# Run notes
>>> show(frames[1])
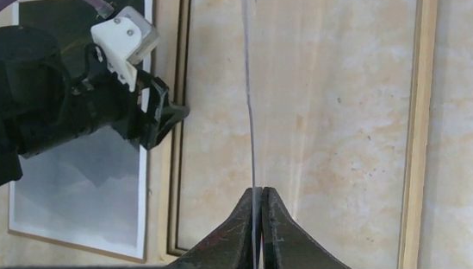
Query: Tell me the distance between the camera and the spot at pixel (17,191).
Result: 0.686 m
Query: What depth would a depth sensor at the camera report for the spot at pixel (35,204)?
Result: 0.666 m
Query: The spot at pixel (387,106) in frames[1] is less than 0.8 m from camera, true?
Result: Yes
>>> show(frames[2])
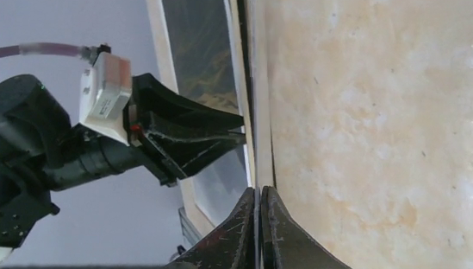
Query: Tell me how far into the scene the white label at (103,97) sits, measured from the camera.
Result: 0.300 m
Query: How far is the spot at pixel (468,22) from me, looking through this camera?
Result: 0.172 m
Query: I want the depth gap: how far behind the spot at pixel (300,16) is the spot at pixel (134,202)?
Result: 0.620 m
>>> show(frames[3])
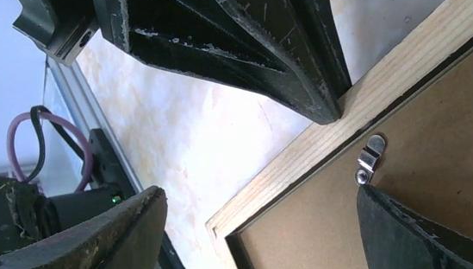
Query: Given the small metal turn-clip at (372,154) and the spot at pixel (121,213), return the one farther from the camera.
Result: The small metal turn-clip at (372,154)
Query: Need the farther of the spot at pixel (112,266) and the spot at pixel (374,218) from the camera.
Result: The spot at pixel (374,218)
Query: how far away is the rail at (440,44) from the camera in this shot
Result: 0.110 m
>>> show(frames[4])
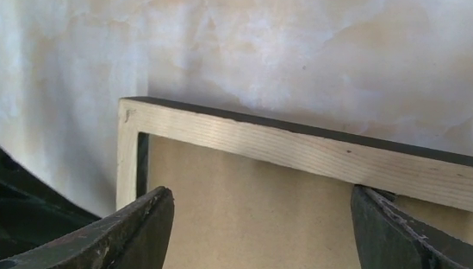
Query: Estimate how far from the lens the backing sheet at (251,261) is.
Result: 0.180 m
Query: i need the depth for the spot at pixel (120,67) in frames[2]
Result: 0.314 m
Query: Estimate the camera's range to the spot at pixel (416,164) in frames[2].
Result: 0.220 m
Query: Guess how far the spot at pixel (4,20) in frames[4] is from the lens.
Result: 0.280 m
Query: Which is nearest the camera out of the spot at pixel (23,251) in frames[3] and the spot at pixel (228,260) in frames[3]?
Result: The spot at pixel (23,251) in frames[3]
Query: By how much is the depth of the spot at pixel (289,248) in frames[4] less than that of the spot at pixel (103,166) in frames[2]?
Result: 0.207 m
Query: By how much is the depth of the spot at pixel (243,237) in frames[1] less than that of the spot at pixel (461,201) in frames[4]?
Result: 0.026 m
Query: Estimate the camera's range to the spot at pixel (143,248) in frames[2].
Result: 0.952 m
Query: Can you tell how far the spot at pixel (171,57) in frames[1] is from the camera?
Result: 0.538 m
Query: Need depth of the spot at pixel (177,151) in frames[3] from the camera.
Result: 0.293 m
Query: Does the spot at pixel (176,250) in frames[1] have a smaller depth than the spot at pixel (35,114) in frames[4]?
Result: No
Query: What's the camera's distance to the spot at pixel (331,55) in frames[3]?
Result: 0.131 m
